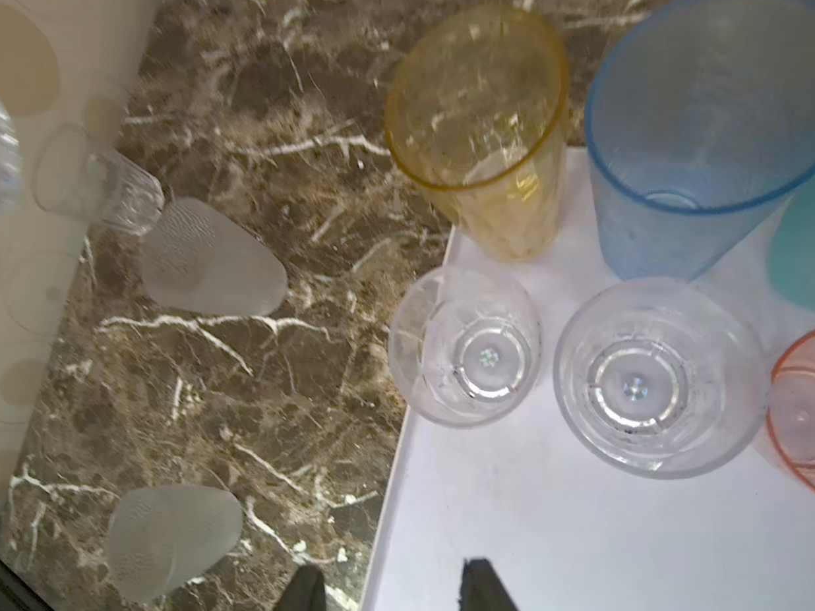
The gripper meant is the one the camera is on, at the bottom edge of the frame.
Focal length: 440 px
Operator: What planar move lines the claw up with the tray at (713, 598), no forward motion? (Unit: centimeters) Return JSON. Count left and up as positive.
Robot: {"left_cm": -18, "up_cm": -15}
Operator: How far forward is the tray, measured from the fingertips along where the gripper points? (Unit: centimeters) Return JSON.
Robot: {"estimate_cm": 9}
Operator: In this image, is the marble less than 70 centimeters from the tips of the fingers? Return JSON.
Robot: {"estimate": true}
